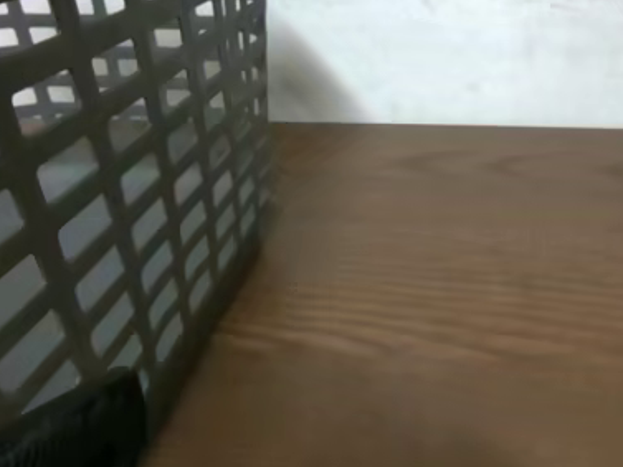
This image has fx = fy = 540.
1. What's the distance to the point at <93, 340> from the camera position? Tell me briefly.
Roughly 22 cm from the viewpoint.
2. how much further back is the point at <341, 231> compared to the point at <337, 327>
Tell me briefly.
9 cm.
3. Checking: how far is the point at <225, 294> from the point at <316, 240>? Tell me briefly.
Close to 10 cm.
